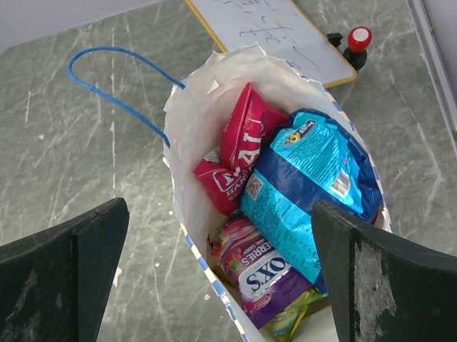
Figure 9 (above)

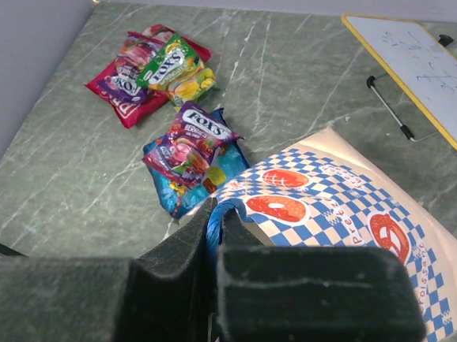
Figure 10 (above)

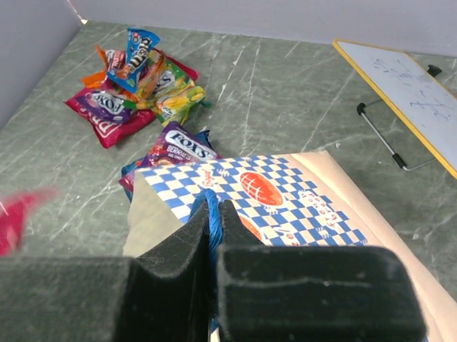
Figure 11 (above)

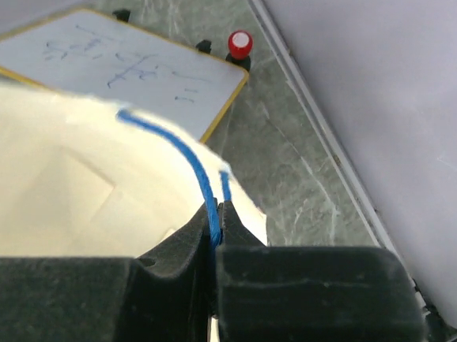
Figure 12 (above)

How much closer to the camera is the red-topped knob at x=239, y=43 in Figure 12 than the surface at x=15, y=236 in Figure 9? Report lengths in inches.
8.0 inches
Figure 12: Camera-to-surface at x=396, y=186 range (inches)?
17.1 inches
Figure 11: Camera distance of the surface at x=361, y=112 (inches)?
22.7 inches
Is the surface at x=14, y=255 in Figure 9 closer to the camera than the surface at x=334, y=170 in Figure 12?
yes
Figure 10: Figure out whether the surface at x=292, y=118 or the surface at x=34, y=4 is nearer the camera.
the surface at x=292, y=118
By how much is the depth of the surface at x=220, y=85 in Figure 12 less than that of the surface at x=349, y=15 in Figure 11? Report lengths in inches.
7.1 inches
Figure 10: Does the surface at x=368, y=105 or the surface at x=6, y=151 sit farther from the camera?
the surface at x=6, y=151
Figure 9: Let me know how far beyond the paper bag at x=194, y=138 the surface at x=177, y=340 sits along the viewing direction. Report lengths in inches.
5.0 inches
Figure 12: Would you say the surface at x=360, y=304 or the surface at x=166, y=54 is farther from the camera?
the surface at x=166, y=54
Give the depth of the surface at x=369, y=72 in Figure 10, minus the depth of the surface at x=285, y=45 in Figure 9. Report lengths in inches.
4.0 inches
